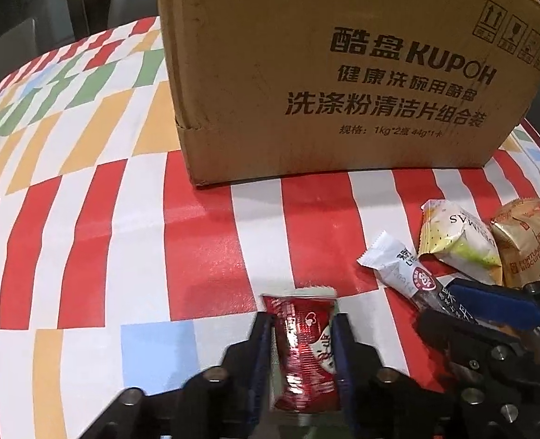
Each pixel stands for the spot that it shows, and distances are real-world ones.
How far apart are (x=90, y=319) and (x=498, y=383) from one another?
18.2cm

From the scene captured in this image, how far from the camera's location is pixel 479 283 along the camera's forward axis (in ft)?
0.360

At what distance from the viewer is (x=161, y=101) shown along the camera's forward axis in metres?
0.227

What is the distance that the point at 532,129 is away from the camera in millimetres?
268

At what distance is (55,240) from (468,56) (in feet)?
0.856

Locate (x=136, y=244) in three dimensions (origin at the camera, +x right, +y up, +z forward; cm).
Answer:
(-7.5, -1.2, 14.6)

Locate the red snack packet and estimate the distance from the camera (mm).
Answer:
[305,352], 102 mm

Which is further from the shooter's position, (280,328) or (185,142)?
(185,142)

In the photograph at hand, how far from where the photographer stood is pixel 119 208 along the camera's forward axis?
0.160 m

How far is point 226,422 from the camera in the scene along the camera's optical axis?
63 millimetres

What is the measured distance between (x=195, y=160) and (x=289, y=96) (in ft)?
0.193

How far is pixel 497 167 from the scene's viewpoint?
202mm

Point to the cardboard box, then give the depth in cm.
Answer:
(342, 68), 11.2 cm

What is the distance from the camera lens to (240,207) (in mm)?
161

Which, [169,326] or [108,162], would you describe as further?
[108,162]

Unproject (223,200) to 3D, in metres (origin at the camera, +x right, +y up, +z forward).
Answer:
(-0.027, 0.011, 0.164)

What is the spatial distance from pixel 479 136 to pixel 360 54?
0.120 metres

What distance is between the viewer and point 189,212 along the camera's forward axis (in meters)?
0.159

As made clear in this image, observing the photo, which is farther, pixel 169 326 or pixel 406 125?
pixel 406 125
